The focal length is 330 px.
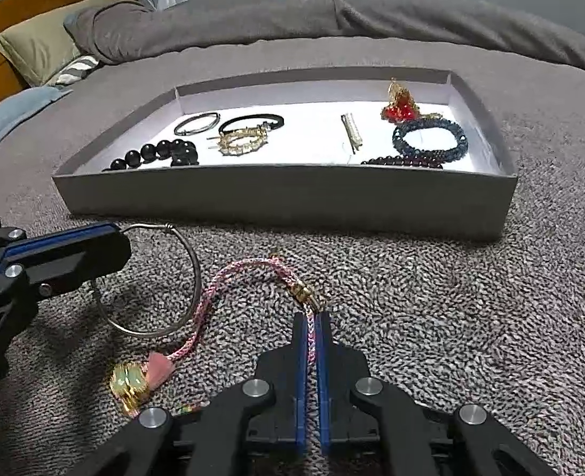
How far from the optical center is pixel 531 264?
12.0cm

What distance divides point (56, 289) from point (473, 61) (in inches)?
23.08

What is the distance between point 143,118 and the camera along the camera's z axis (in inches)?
11.49

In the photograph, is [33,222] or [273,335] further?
[33,222]

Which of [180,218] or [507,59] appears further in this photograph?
[507,59]

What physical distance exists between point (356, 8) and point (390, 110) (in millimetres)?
556

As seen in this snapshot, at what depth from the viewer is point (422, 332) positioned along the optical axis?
11.5 centimetres

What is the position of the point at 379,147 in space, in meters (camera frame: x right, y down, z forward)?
(0.059, -0.062, 0.215)

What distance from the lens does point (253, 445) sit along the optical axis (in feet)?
0.211

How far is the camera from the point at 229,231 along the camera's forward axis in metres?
0.166

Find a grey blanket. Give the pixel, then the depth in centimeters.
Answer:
[552,300], 10.6 centimeters

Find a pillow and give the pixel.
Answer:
(40,44)

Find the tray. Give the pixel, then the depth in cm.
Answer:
(285, 199), 15.3 cm

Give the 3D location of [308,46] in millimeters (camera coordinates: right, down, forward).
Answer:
(28, -377, 568)

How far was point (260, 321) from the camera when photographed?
12.9 cm

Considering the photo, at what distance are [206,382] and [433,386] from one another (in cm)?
8.5

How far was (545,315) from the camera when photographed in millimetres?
103

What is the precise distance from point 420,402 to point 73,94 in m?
1.053

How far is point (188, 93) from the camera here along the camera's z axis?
0.329 m

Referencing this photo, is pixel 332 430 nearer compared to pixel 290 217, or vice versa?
pixel 332 430

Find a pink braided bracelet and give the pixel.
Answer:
(212, 288)
